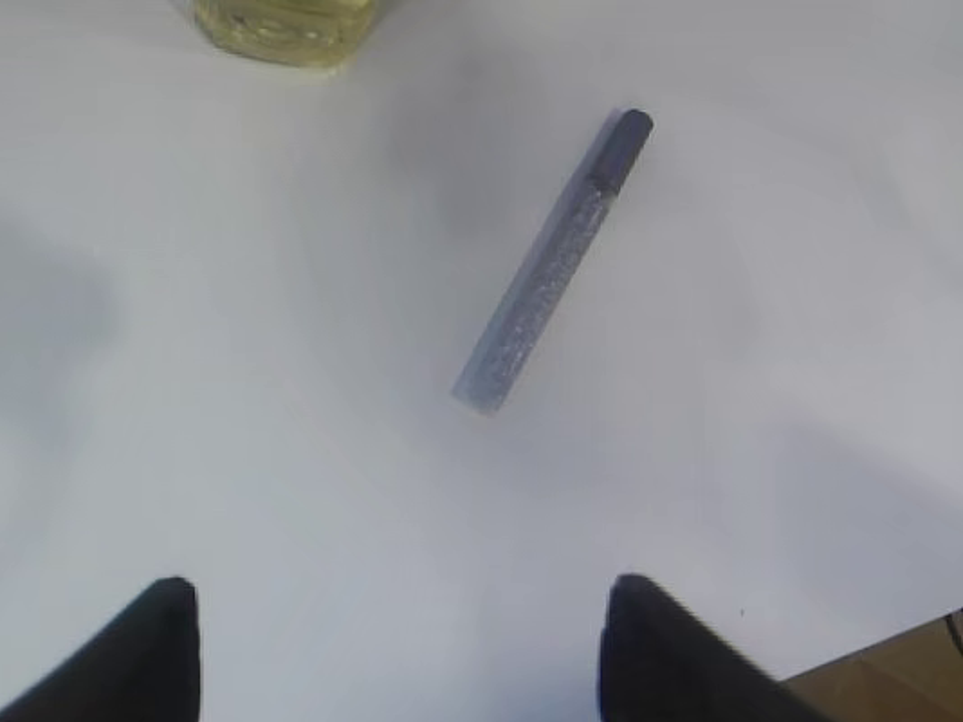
| the glue stick at (552, 259) left/right of gripper | right |
| the glue stick at (552, 259) along-axis offset from the fingertips (cm) | 23.5 |
